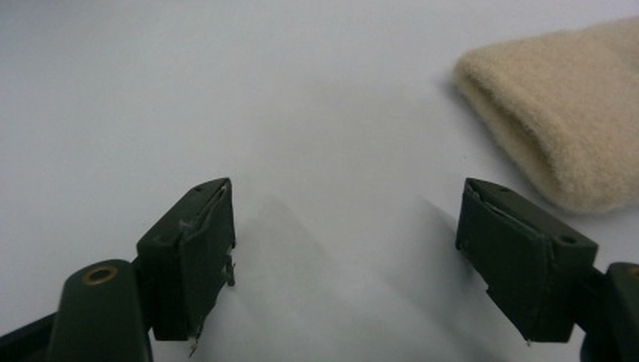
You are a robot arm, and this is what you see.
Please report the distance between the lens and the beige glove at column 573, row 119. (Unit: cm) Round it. 10
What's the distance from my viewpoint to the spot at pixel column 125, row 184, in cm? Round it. 12
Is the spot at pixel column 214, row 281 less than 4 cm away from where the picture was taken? No.
